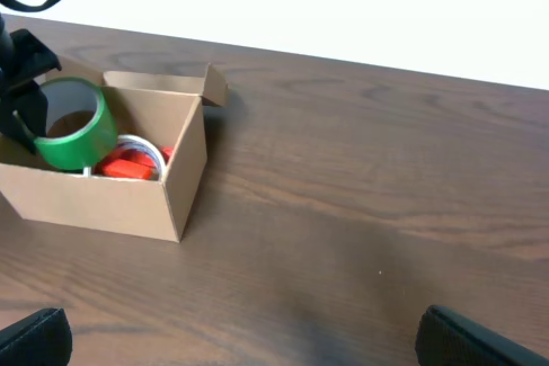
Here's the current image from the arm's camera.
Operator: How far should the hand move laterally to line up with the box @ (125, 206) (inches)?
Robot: Left 4.6 in.
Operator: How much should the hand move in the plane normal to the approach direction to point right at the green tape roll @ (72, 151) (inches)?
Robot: Left 6.6 in and down 1.3 in.
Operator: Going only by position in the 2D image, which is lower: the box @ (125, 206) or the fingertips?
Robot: The fingertips.
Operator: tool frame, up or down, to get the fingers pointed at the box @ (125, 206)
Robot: Down.
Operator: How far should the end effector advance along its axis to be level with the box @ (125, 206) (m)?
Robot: Roughly 0.254 m.
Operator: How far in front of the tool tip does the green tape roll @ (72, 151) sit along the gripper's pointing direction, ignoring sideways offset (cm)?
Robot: Roughly 27.5 cm.
